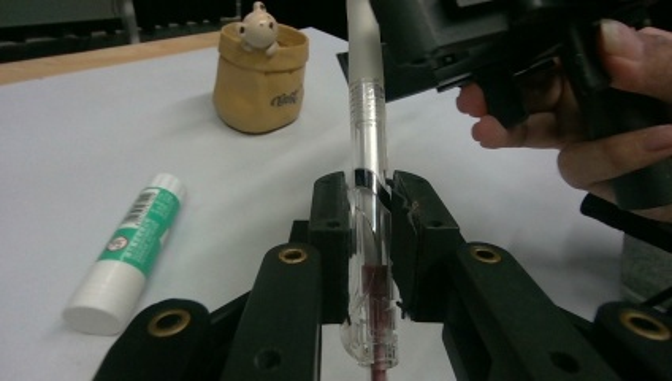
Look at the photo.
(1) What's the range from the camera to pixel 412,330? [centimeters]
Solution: 18.9
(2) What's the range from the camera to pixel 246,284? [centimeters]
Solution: 19.4
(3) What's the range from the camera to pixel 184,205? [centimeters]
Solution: 23.3
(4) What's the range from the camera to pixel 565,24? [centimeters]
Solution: 13.0
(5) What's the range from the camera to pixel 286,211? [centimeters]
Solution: 24.4
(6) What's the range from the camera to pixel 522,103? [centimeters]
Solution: 16.3
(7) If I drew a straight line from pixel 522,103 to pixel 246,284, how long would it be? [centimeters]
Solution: 17.1
